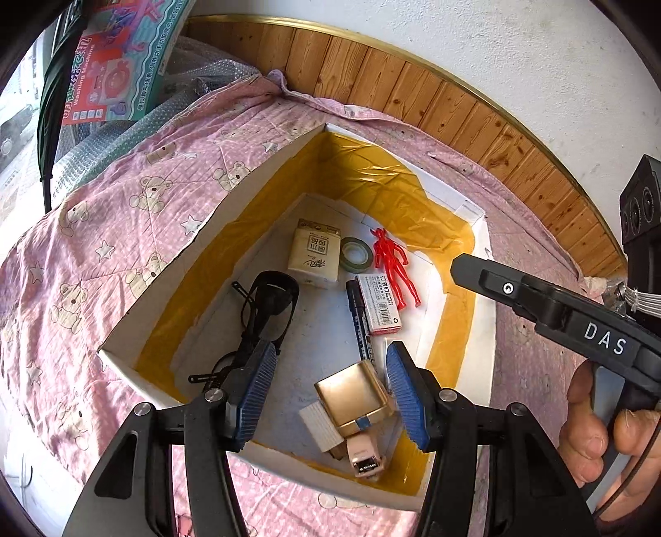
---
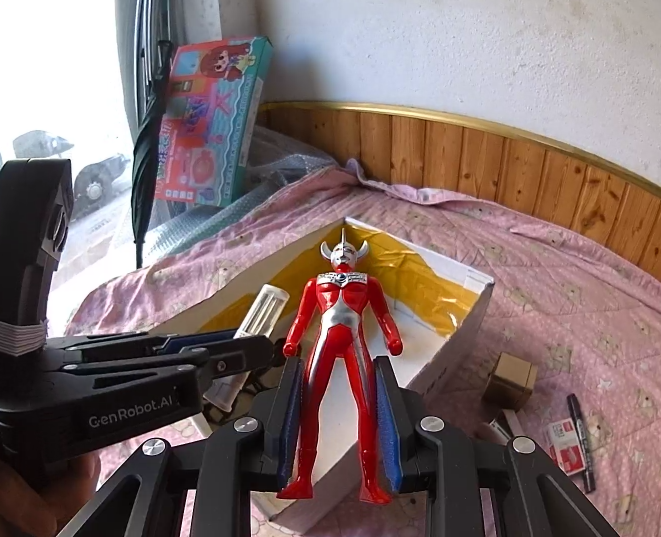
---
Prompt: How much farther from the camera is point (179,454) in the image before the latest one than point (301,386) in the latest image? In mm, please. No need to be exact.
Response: 51 mm.

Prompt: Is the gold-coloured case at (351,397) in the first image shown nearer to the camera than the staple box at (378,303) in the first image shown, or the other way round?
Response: The gold-coloured case.

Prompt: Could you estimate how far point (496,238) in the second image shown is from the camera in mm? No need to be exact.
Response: 569 mm.

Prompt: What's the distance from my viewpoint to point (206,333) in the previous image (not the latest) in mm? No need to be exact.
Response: 224 mm.

